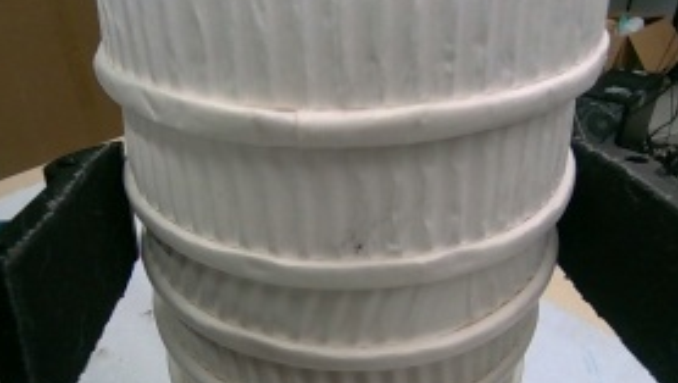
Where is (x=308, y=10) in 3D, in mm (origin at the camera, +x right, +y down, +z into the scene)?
(-3, -17, 50)

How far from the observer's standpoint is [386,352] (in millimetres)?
68

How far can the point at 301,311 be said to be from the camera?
66mm

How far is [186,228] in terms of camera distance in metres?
0.066

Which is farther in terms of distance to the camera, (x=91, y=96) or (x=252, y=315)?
(x=91, y=96)

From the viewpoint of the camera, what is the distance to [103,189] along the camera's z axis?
0.090 meters

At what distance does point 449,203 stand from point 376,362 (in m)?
0.023

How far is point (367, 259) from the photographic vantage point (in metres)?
0.062

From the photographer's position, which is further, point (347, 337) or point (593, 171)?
point (593, 171)

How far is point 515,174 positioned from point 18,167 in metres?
2.182

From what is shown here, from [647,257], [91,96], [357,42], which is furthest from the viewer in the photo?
[91,96]

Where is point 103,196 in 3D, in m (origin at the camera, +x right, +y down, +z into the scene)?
(-0.041, 0.001, 0.090)

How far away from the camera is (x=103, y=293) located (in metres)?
0.089

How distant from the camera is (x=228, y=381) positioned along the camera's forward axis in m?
0.077

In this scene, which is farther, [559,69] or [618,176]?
[618,176]

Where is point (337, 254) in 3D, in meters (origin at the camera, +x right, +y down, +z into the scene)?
(0.000, 0.007, 0.061)

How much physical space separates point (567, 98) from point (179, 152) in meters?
0.046

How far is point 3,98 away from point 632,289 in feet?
6.867

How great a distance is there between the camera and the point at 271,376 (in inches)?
2.86

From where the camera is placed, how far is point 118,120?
2039 mm

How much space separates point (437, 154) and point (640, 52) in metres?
2.534

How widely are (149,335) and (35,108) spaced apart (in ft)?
5.739

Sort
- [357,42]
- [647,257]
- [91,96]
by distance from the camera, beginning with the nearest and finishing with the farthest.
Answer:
[357,42] → [647,257] → [91,96]
